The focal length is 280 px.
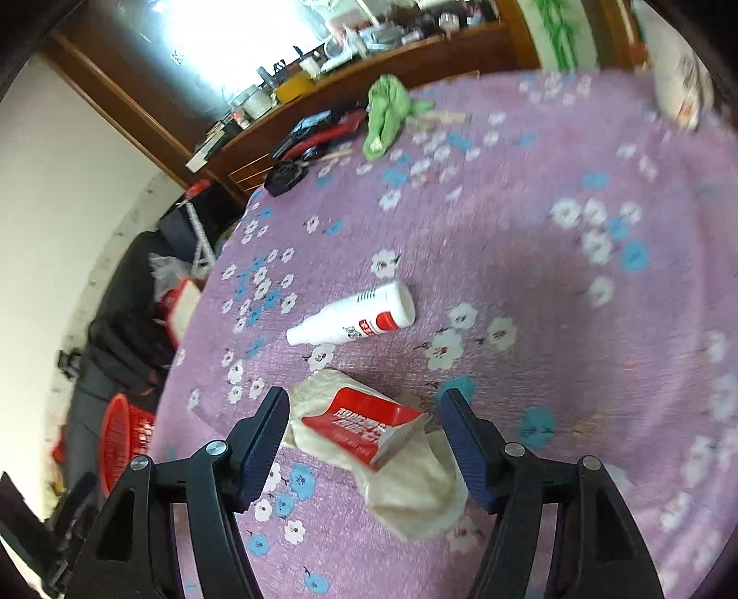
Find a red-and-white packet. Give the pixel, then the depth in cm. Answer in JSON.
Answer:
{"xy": [365, 426], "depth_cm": 13.1}

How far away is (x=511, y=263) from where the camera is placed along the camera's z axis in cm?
16.8

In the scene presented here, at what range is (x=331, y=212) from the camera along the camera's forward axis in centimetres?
30.2

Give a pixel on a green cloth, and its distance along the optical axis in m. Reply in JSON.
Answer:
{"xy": [388, 115], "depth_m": 0.309}

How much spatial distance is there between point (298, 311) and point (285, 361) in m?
0.047

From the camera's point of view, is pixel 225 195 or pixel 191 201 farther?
pixel 225 195

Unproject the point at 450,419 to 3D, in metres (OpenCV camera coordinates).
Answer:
(0.032, 0.038, 0.098)

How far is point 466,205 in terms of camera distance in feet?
0.689

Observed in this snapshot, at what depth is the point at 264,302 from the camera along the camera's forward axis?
0.286m

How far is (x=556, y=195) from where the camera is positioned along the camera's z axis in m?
0.169

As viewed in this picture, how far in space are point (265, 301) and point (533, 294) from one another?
247 mm

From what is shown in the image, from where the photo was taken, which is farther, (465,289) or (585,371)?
(465,289)

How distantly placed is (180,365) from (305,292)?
0.755 ft

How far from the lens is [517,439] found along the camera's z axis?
122 millimetres

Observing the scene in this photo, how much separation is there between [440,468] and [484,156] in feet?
0.876

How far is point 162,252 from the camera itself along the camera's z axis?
1.001m

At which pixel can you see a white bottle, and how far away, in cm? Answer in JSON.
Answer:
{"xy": [355, 318], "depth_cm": 17.8}

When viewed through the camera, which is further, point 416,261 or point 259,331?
point 259,331

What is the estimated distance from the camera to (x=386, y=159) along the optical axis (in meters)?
0.307

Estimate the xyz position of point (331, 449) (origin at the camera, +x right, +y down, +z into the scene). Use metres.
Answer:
(-0.015, 0.063, 0.125)
